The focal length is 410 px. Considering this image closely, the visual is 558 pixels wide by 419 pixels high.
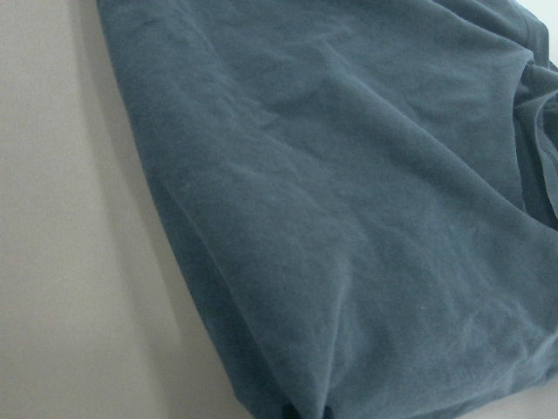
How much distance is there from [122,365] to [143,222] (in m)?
0.058

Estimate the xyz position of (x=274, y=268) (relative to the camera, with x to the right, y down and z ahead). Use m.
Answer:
(-0.002, 0.023, 0.168)

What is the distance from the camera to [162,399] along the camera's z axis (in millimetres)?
159

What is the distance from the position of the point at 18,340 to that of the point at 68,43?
0.422ft

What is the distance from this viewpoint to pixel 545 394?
24.8cm

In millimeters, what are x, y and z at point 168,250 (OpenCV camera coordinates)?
(-48, 17, 176)

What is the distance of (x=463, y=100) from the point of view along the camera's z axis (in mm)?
271

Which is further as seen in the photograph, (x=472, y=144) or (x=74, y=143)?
(x=472, y=144)

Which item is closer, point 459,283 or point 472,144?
point 459,283

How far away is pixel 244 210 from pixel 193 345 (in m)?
0.060

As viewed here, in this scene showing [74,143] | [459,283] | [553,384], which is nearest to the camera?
[74,143]

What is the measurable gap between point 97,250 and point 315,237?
93mm

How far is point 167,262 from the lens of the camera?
0.573 ft

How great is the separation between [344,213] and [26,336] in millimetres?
144

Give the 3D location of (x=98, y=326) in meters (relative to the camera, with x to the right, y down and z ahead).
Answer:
(-0.070, 0.044, 0.157)

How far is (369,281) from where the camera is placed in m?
0.194

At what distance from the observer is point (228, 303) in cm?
16.8

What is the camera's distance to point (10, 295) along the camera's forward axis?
14.8 cm

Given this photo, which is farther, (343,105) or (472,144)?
(472,144)

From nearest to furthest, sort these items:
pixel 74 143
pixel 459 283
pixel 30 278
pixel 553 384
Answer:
pixel 30 278 < pixel 74 143 < pixel 459 283 < pixel 553 384

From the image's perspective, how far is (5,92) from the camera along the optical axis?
16.6cm

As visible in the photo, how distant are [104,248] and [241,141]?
0.254 ft

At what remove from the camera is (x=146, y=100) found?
0.607ft
